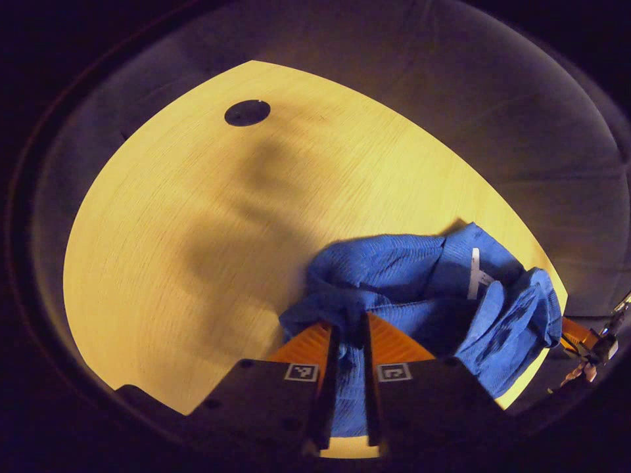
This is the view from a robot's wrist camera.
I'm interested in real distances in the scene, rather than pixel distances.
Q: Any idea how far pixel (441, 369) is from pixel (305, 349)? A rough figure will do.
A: 3 inches.
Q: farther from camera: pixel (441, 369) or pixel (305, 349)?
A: Pixel (305, 349).
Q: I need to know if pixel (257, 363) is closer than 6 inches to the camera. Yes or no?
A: Yes.
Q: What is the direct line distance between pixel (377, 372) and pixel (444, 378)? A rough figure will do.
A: 1 inch.
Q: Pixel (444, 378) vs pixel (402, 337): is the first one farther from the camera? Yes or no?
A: No.
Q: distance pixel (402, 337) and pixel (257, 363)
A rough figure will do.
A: 3 inches.
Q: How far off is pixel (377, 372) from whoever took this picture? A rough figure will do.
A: 3 inches.
